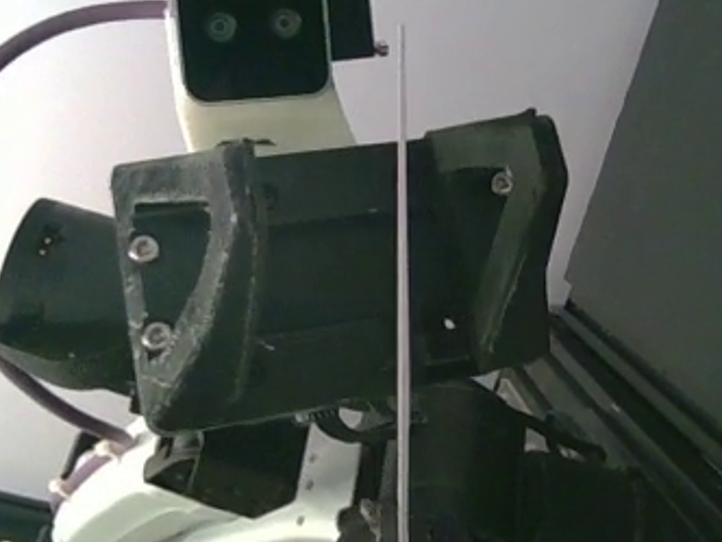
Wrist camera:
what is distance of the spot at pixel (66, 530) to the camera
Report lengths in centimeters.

49.8 cm or so.

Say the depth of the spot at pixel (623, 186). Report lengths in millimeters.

It's roughly 597 mm from the lens.

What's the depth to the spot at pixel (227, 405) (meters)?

The spot at pixel (227, 405) sits about 0.191 m away.

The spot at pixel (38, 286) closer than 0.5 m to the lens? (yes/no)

Yes.

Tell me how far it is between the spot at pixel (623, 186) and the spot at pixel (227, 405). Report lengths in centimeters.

Around 46.8 cm.

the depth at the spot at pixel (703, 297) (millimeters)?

The depth is 447 mm.

